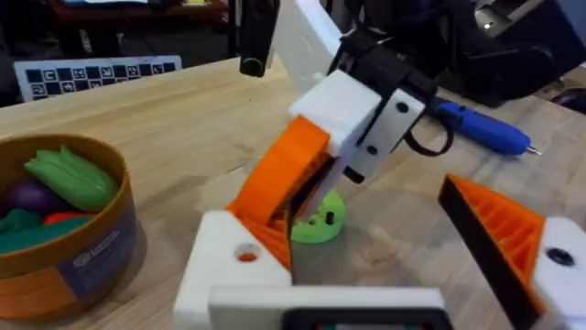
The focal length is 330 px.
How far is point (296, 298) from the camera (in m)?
0.093
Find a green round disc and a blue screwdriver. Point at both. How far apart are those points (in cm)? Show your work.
Green round disc: at (312, 232), depth ≈ 35.3 cm
Blue screwdriver: at (495, 134), depth ≈ 55.0 cm
Offset in the image plane ≈ 33.9 cm
Depth offset = 55.0 - 35.3 = 19.7 cm
Total distance = sqrt(offset in the image plane^2 + depth offset^2) = sqrt(33.9^2 + 19.7^2) = 39.2 cm
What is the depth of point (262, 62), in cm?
32.9
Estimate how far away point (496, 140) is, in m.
0.551
